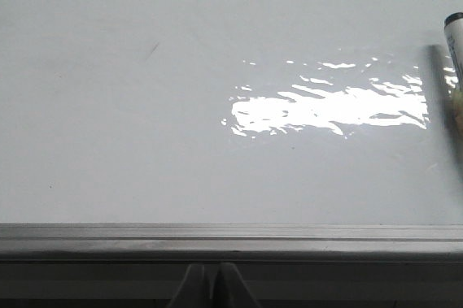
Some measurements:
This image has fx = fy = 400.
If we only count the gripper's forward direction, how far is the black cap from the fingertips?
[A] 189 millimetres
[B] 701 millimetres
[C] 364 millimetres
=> [A] 189 millimetres
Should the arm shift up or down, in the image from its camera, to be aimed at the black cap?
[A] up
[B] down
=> [A] up
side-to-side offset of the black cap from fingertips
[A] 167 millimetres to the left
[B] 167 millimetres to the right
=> [B] 167 millimetres to the right
